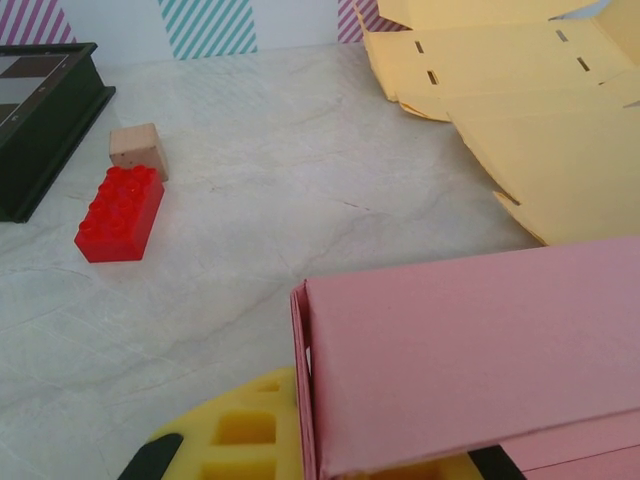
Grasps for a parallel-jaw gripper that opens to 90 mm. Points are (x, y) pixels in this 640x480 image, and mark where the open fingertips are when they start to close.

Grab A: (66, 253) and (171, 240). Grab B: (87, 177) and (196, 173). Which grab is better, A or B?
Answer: B

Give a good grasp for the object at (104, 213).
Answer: [[94, 194], [183, 179]]

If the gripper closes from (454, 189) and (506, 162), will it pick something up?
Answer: Yes

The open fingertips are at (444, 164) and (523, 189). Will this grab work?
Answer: No

